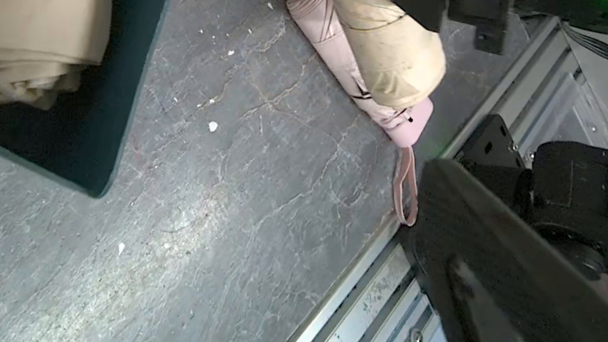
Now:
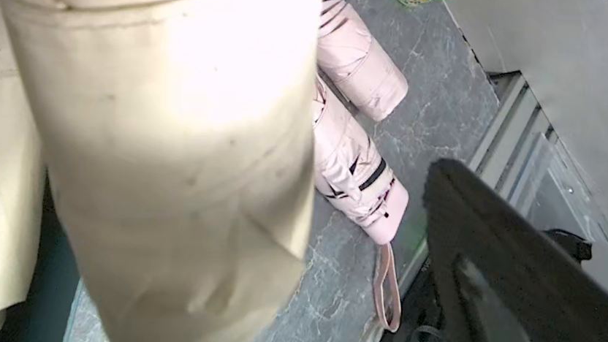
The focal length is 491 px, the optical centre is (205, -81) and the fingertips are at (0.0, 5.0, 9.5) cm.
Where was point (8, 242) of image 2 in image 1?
[87, 10]
